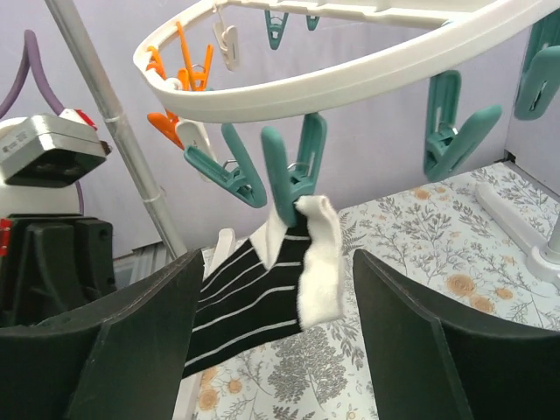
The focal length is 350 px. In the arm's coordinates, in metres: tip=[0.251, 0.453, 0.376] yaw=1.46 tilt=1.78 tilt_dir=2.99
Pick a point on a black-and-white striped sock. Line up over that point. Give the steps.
Black-and-white striped sock: at (276, 288)
Going straight down, the gripper lands at: (285, 286)
Offset right in the image ≈ -0.004 m
Offset up in the image ≈ 0.002 m
Image right, in the arm's axes = (cos(yaw), sin(yaw)) = (cos(1.46), sin(1.46)) = (0.111, 0.994)
Image up, in the arm's axes = (-sin(yaw), cos(yaw)) = (-0.994, 0.111)
Move = offset right × image right + offset up × image up = -0.004 × (0.111, 0.994) + 0.002 × (-0.994, 0.111) = (-0.002, -0.004) m
New position = tip + move = (0.251, 0.453) + (-0.002, -0.004) = (0.249, 0.449) m
Length of the move = √((-0.002)² + (-0.004)²) = 0.004 m
Lined up before the move (within 0.02 m)? 0.004 < 0.02, so yes
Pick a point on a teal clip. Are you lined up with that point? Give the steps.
Teal clip: at (444, 87)
Going straight down, the gripper lands at: (285, 286)
Offset right in the image ≈ 0.082 m
Offset up in the image ≈ 0.043 m
Image right, in the arm's axes = (cos(yaw), sin(yaw)) = (cos(1.46), sin(1.46)) = (0.111, 0.994)
Image up, in the arm's axes = (-sin(yaw), cos(yaw)) = (-0.994, 0.111)
Move = offset right × image right + offset up × image up = 0.082 × (0.111, 0.994) + 0.043 × (-0.994, 0.111) = (-0.034, 0.086) m
New position = tip + move = (0.251, 0.453) + (-0.034, 0.086) = (0.217, 0.539) m
Length of the move = √((-0.034)² + 0.086²) = 0.092 m
Lined up (within 0.02 m)? 0.092 ≥ 0.02, so no
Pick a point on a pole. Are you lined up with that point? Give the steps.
Pole: at (65, 13)
Going straight down, the gripper lands at: (285, 286)
Offset right in the image ≈ -0.157 m
Offset up in the image ≈ 0.210 m
Image right, in the arm's axes = (cos(yaw), sin(yaw)) = (cos(1.46), sin(1.46)) = (0.111, 0.994)
Image up, in the arm's axes = (-sin(yaw), cos(yaw)) = (-0.994, 0.111)
Move = offset right × image right + offset up × image up = -0.157 × (0.111, 0.994) + 0.210 × (-0.994, 0.111) = (-0.226, -0.133) m
New position = tip + move = (0.251, 0.453) + (-0.226, -0.133) = (0.025, 0.320) m
Length of the move = √((-0.226)² + (-0.133)²) = 0.262 m
Lined up (within 0.02 m)? 0.262 ≥ 0.02, so no
